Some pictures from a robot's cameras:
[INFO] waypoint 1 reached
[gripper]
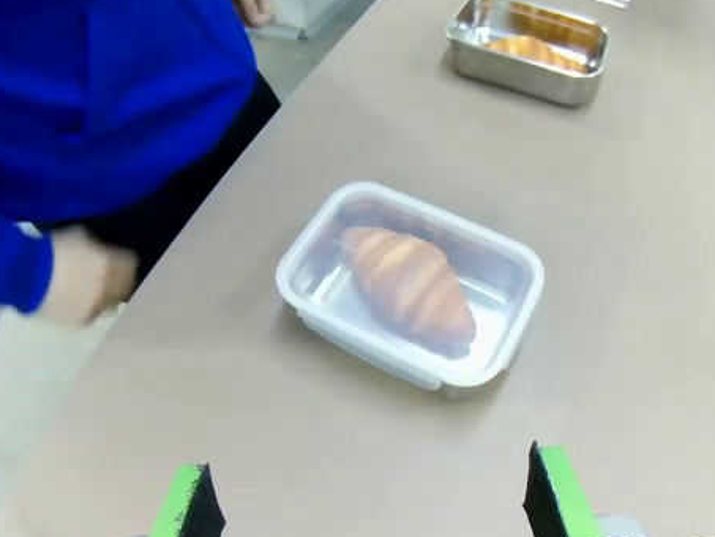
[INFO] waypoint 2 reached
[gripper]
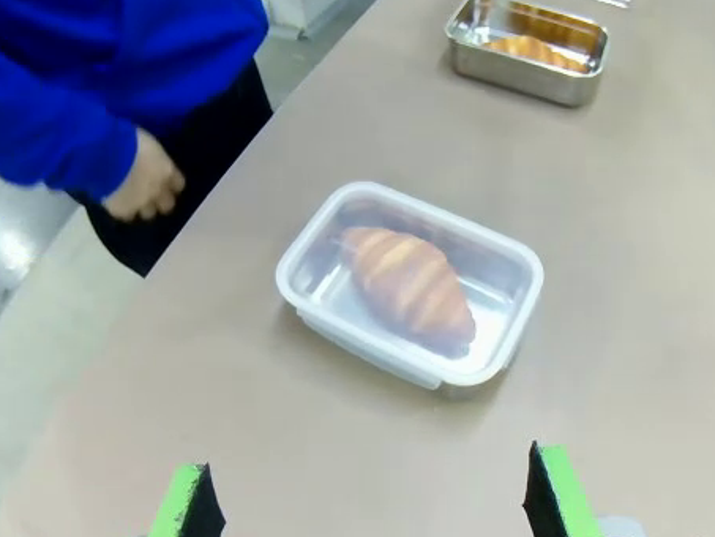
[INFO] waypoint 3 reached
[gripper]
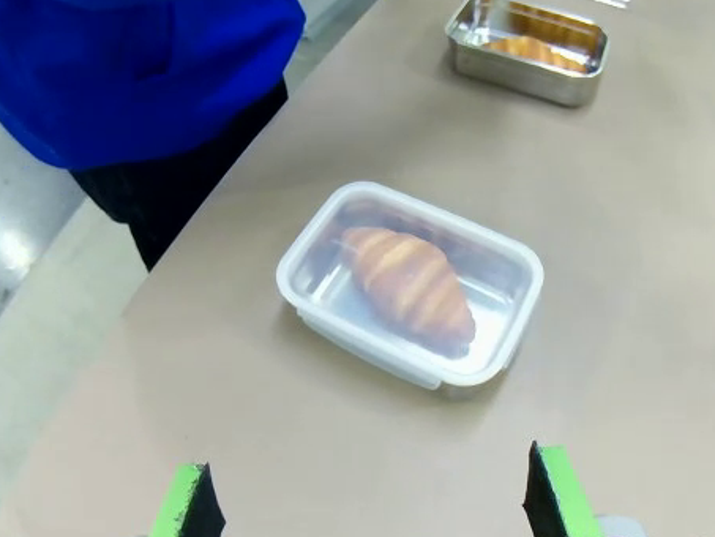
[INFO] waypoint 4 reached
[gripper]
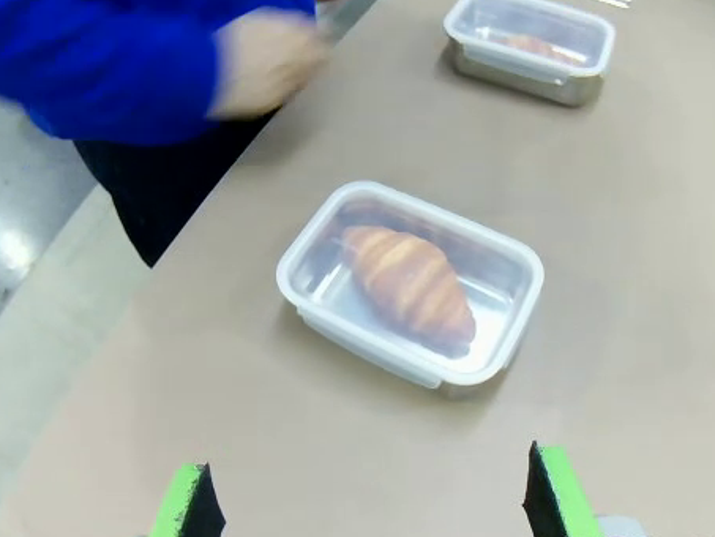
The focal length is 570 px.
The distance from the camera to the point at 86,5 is 38.3 cm.
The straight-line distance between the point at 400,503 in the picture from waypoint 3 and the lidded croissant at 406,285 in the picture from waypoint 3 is 17.1 cm.
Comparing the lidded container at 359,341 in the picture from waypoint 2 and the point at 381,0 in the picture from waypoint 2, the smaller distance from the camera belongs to the lidded container at 359,341 in the picture from waypoint 2.
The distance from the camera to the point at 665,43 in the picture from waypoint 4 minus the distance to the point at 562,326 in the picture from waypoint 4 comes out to 21.7 cm.
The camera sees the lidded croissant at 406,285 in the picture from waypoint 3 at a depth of 45.9 cm.
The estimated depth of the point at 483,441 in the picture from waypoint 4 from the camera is 42.0 cm.
